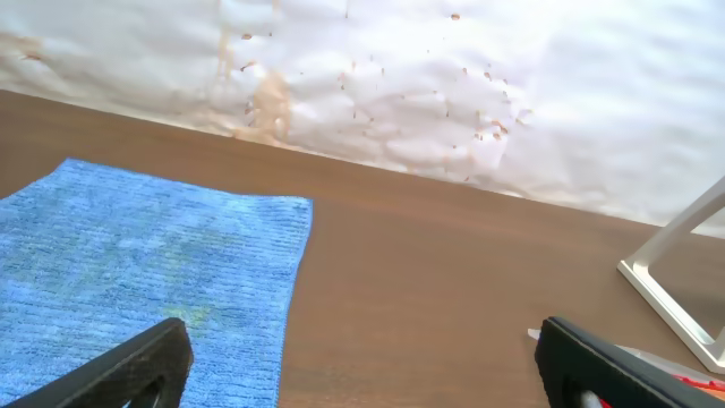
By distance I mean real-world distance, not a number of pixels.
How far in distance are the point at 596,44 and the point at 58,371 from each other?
0.717 m

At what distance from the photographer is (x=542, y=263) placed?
0.475 metres

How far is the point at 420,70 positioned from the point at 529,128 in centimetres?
20.6

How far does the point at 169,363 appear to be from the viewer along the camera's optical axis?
0.299 ft

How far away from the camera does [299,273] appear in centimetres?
35.9

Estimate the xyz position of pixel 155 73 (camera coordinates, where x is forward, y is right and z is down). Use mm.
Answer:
(557, -303, -202)

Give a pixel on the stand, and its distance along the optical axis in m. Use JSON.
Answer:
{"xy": [668, 311], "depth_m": 0.421}

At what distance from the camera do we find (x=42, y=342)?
0.244 meters

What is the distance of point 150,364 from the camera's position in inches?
3.31

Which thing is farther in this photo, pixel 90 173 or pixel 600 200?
pixel 600 200

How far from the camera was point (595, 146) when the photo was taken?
2.011ft

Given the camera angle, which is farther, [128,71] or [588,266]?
[128,71]

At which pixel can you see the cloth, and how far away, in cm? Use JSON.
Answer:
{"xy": [125, 272], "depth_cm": 31.1}

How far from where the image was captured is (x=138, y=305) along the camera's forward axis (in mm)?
286

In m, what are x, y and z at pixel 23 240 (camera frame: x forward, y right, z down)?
(0.316, -0.288, 0.031)

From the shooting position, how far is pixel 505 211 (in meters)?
0.583

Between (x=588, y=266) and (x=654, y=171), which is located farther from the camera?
(x=654, y=171)

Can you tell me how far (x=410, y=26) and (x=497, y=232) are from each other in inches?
12.65

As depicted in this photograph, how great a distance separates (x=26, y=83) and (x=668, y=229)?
934mm
